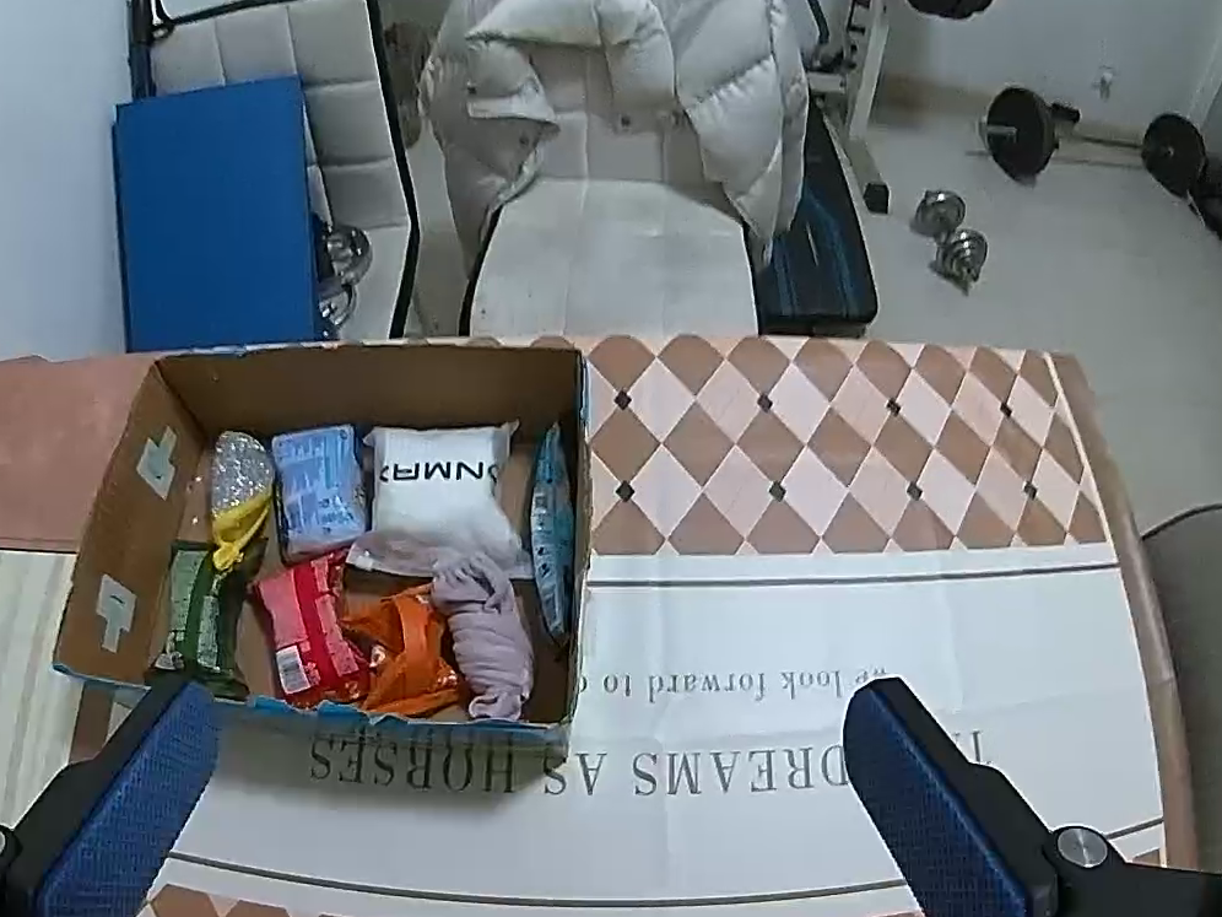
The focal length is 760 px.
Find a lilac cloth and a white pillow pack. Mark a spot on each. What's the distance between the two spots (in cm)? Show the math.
Lilac cloth: at (475, 598), depth ≈ 46.4 cm
White pillow pack: at (434, 510), depth ≈ 49.5 cm
Gap across the image ≈ 6.0 cm
Depth gap = 49.5 - 46.4 = 3.1 cm
Straight-line distance = sqrt(gap across the image^2 + depth gap^2) = sqrt(6.0^2 + 3.1^2) = 6.8 cm
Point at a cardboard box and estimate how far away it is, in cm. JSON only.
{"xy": [149, 503], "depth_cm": 51.9}
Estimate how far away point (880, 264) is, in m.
1.66
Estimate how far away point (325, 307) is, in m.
1.08
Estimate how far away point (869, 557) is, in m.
0.52
